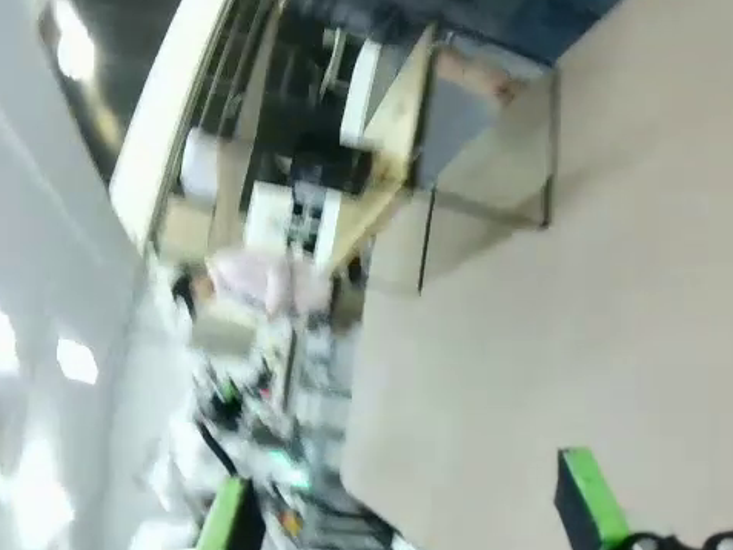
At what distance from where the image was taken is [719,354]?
0.339 meters

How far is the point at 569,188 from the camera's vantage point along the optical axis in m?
0.658

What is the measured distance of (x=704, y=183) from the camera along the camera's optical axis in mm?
396

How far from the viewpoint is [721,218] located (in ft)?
1.205

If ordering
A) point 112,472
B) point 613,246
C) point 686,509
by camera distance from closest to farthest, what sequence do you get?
point 686,509 < point 613,246 < point 112,472

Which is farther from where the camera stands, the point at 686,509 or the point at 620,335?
the point at 620,335

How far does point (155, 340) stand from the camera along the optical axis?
5014 millimetres

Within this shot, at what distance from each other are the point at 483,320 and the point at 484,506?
0.299 metres

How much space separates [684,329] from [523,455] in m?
0.298

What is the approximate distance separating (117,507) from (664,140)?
18.140 feet

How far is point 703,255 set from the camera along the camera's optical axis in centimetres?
38.3

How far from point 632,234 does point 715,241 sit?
12.7cm

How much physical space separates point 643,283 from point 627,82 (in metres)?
0.246

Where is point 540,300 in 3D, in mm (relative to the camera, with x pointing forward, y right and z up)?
(679, 217, -30)

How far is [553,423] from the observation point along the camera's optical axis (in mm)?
566

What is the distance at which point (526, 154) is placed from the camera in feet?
2.713

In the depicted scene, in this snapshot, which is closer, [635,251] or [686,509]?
[686,509]

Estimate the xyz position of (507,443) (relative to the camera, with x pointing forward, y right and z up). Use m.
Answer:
(0.674, 0.179, -0.213)

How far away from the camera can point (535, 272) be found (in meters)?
0.712

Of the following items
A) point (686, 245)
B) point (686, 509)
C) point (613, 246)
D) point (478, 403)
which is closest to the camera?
point (686, 509)

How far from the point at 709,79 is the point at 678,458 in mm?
319

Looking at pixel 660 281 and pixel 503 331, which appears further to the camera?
pixel 503 331

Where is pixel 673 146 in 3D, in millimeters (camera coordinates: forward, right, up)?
(449, 278, 120)
